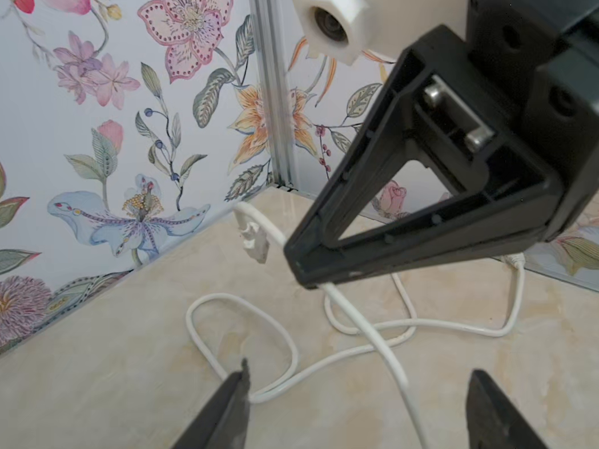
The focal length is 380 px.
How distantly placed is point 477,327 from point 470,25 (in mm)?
397

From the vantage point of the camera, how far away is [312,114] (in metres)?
0.729

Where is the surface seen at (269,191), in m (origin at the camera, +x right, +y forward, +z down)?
(-0.052, 0.761, -0.064)

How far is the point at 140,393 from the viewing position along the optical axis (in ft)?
1.459

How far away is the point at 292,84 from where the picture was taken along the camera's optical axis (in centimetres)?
72.9

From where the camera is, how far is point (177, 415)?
16.48 inches

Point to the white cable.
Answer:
[346, 311]

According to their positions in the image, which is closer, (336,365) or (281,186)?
(336,365)

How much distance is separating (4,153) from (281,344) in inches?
14.60

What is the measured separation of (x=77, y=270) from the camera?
585mm

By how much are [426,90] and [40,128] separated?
525 millimetres

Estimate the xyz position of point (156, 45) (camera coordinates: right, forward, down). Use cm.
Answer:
(-20.2, 56.9, -24.5)

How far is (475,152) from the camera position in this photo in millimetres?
99

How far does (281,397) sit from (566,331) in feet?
1.060

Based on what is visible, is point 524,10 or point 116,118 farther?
point 116,118

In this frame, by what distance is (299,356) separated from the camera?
0.447m

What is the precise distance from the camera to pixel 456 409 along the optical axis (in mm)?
371

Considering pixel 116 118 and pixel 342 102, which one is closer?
pixel 116 118
